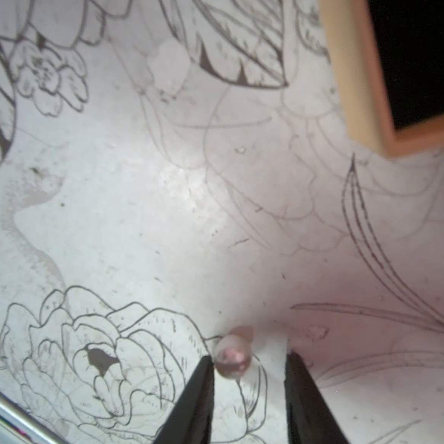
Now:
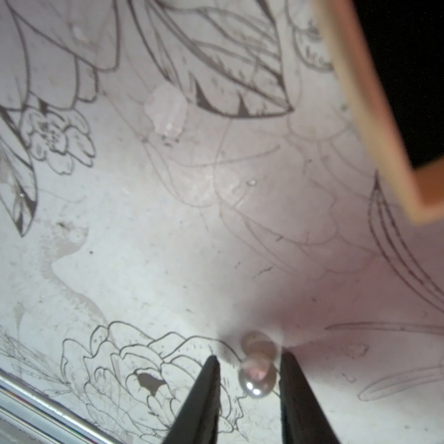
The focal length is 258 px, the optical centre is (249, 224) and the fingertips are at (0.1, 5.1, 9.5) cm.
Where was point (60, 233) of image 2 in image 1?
[31, 180]
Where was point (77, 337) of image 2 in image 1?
[26, 302]
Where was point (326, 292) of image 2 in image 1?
[295, 269]
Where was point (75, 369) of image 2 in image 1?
[17, 340]
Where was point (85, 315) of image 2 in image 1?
[42, 276]
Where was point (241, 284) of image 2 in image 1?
[215, 254]
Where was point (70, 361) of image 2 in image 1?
[12, 330]
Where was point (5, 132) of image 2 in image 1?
out of view
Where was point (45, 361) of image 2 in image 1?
out of view
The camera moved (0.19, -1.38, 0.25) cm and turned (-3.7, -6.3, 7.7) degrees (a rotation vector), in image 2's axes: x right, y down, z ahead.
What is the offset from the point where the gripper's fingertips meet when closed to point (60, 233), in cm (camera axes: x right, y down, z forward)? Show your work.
Same point in image 1: (31, 180)
Lens distortion: small
Without the rotation = (31, 180) rotated by (3.7, 6.3, -7.7) degrees = (69, 193)
Disparity in y = 193 - 233 = -40 px
Pixels from centre = 193 - 224 = -31 px
Depth = (focal length * move down - pixels from centre * move ahead) / disparity = (258 * (-1.38) - (-31) * 0.25) / (-40) = (-356.04 - (-7.75)) / (-40) = -348.29 / (-40) = 8.7 cm
Right of the camera = (x - centre x) * depth / focal length = (60 - 249) * 8.7 / 258 = -6.4 cm
Down from the camera = (y - centre y) * depth / focal length = (233 - 224) * 8.7 / 258 = 0.3 cm
From the fingertips = (right, down, depth) - fingertips = (-6.4, 0.3, 8.7) - (0.1, 5.1, 9.5) = (-6.5, -4.8, -0.8) cm
If I closed now, would that point be between the fingertips? no
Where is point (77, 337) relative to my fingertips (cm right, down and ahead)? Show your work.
Same point in image 1: (26, 302)
Lens distortion: small
Without the rotation = (26, 302) rotated by (3.7, 6.3, -7.7) degrees = (85, 303)
Disparity in y = 303 - 337 = -34 px
Pixels from centre = 303 - 224 = 79 px
Depth = (focal length * move down - pixels from centre * move ahead) / disparity = (258 * (-1.38) - 79 * 0.25) / (-34) = (-356.04 - 19.75) / (-34) = -375.79 / (-34) = 11.1 cm
Right of the camera: about -7.4 cm
Down from the camera: about 4.6 cm
From the fingertips = (right, down, depth) - fingertips = (-7.4, 4.6, 11.1) - (0.1, 5.1, 9.5) = (-7.5, -0.5, 1.6) cm
If I closed now, would that point be between the fingertips? no
